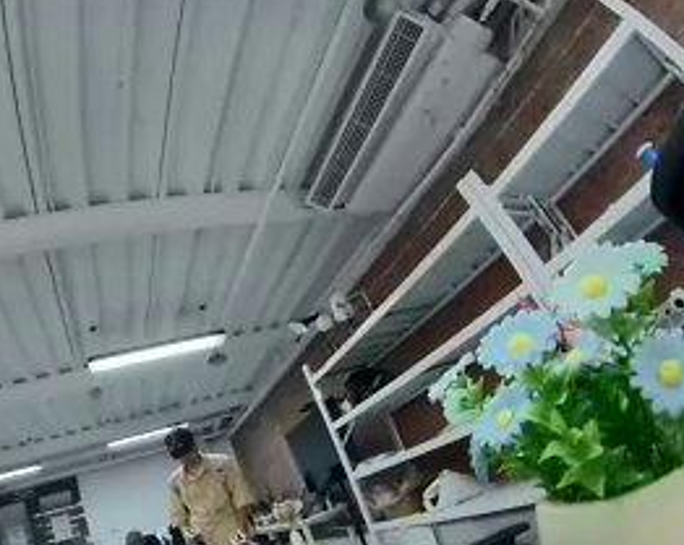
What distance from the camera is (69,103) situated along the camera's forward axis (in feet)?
5.077

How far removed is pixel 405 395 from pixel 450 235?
3.991 feet

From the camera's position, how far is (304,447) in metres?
3.633

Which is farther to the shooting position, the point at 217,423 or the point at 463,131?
the point at 217,423

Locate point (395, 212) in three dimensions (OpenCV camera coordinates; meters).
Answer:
(0.385, -0.432, 3.025)

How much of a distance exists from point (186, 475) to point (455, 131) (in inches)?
103.81

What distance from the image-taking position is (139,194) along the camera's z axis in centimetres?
215.9

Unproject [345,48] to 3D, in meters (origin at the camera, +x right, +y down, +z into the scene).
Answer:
(0.067, -1.188, 2.135)

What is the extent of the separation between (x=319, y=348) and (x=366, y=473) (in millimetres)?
1685

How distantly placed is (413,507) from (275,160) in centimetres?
239.0

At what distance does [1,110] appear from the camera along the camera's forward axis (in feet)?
4.454

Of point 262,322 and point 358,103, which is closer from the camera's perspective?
point 358,103

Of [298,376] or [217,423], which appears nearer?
[298,376]

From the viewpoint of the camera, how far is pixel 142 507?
3.855 meters

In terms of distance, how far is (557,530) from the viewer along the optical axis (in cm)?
17.7

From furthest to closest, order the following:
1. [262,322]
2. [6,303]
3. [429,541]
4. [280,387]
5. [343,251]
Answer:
[280,387]
[262,322]
[343,251]
[429,541]
[6,303]

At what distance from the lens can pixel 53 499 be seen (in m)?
3.516

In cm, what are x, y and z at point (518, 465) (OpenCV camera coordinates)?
(11.5, 11.1, 22.8)

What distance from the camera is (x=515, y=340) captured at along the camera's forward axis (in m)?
0.171

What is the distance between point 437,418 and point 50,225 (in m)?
2.814

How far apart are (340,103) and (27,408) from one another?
13.198ft

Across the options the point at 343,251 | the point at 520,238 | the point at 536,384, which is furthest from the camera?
the point at 343,251

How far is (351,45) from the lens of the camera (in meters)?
2.136
